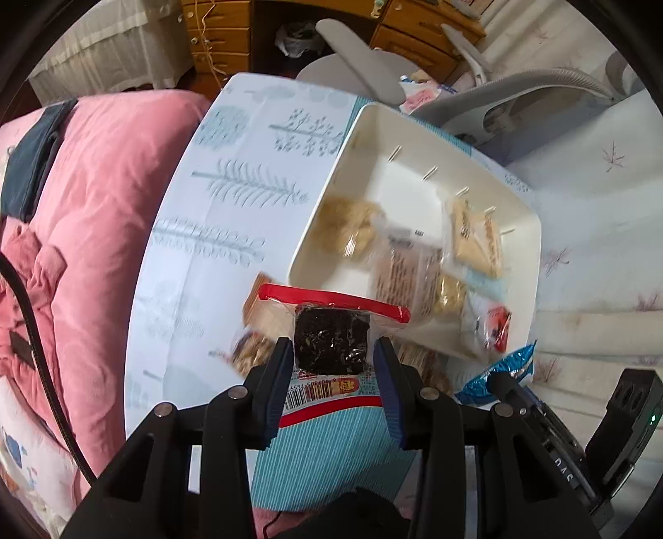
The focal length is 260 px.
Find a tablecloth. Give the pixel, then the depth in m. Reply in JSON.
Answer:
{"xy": [232, 195], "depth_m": 0.282}

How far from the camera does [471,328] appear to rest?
0.877 feet

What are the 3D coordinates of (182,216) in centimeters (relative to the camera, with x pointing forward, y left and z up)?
(26.7, 18.0, 7.8)

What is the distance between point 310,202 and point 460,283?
0.675 feet

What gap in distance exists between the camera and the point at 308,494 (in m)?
0.257

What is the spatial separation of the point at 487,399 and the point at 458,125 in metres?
0.486

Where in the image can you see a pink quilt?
(95, 215)

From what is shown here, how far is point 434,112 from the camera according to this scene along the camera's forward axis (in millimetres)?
370

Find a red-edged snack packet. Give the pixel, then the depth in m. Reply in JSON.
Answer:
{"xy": [331, 331], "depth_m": 0.123}

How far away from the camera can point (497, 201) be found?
299 millimetres

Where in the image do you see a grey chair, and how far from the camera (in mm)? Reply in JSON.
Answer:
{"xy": [360, 62], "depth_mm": 311}

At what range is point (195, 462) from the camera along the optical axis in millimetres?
210

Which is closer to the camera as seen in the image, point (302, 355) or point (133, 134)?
point (302, 355)

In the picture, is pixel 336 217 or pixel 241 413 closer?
pixel 241 413

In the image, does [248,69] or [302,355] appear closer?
[302,355]

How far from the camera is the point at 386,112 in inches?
9.47

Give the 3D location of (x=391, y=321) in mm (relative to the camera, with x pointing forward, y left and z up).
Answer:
(128, -31, -21)

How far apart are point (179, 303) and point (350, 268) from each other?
204mm

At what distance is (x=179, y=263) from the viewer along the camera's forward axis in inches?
10.28

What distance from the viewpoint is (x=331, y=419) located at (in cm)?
27.5

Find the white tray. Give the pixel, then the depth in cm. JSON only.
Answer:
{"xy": [524, 232], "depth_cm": 30.9}

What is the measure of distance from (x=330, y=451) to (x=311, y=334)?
0.239 meters
